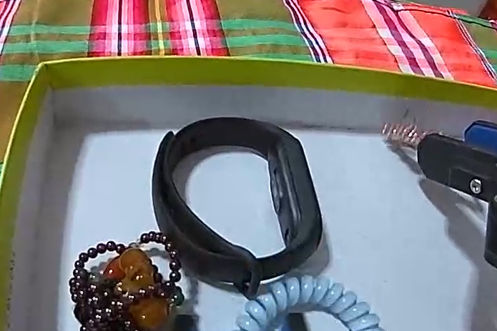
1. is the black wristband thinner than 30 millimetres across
no
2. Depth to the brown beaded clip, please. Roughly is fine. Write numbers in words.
one hundred ten millimetres
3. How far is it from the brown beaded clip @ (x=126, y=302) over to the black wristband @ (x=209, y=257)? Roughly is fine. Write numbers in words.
thirty millimetres
